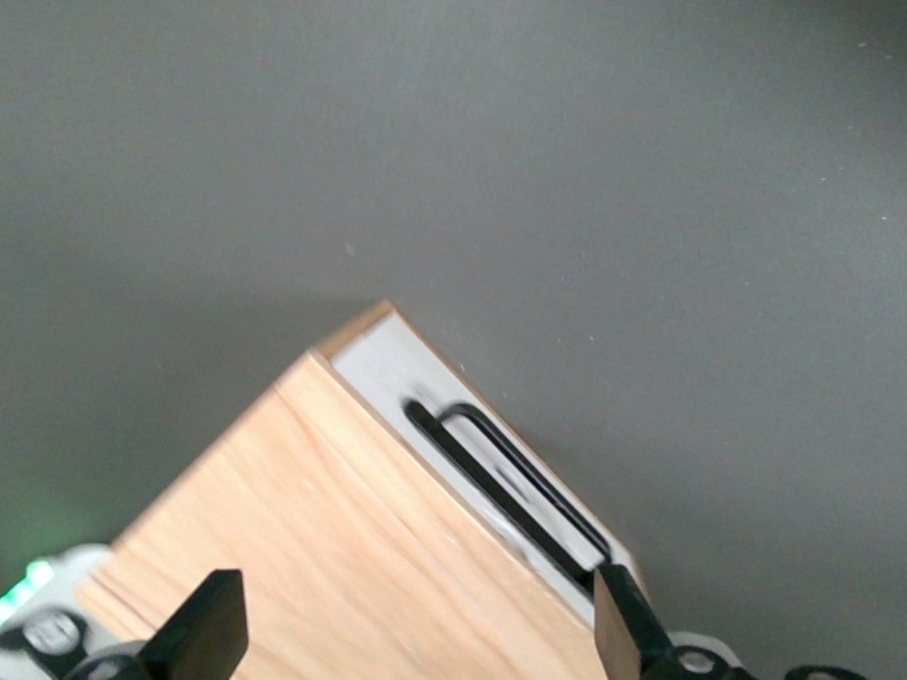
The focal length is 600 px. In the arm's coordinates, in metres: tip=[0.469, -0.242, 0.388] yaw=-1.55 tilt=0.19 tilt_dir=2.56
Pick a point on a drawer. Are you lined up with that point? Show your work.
Drawer: pixel (479, 466)
Spot straight below the gripper: (496, 340)
Error right in the image ≈ -0.004 m
Error up in the image ≈ -0.060 m
Image right, in the arm's axes = (cos(yaw), sin(yaw)) = (cos(-1.55), sin(-1.55)) = (0.021, -1.000)
Image up, in the arm's axes = (-sin(yaw), cos(yaw)) = (1.000, 0.021)
Move = error right · image right + error up · image up = -0.004 · (0.021, -1.000) + (-0.060) · (1.000, 0.021) = (-0.060, 0.003) m
Goal = tip + move = (0.469, -0.242) + (-0.060, 0.003) = (0.409, -0.239) m
Length of the move = √((-0.060)² + 0.003²) = 0.060 m
Lined up (within 0.02 m)? 0.060 ≥ 0.02, so no
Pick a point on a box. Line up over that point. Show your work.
Box: pixel (362, 590)
Spot straight below the gripper: (496, 340)
Error right in the image ≈ -0.076 m
Error up in the image ≈ -0.123 m
Image right, in the arm's axes = (cos(yaw), sin(yaw)) = (cos(-1.55), sin(-1.55)) = (0.021, -1.000)
Image up, in the arm's axes = (-sin(yaw), cos(yaw)) = (1.000, 0.021)
Move = error right · image right + error up · image up = -0.076 · (0.021, -1.000) + (-0.123) · (1.000, 0.021) = (-0.125, 0.073) m
Goal = tip + move = (0.469, -0.242) + (-0.125, 0.073) = (0.344, -0.169) m
Length of the move = √((-0.125)² + 0.073²) = 0.145 m
Lined up before moving (within 0.02 m)? 0.145 ≥ 0.02, so no
